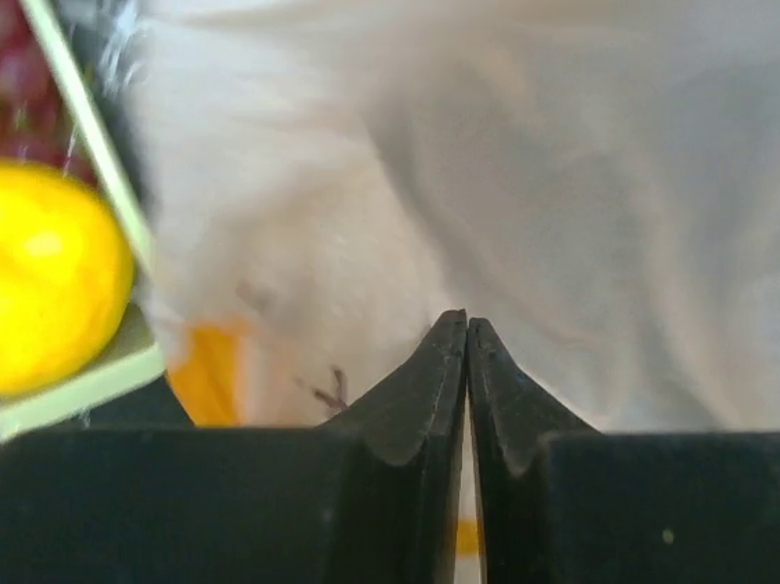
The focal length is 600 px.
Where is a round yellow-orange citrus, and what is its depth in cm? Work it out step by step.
Position in the image: (0, 275)
Endpoints: (14, 161), (14, 394)
Apparent span = 394 − 161 = 233 px
Actual span ≈ 7.5 cm
Depth = focal length × actual span / apparent span = 600 × 7.5 / 233 = 19.3 cm
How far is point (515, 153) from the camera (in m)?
0.287
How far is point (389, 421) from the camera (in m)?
0.081
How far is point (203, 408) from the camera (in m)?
0.209
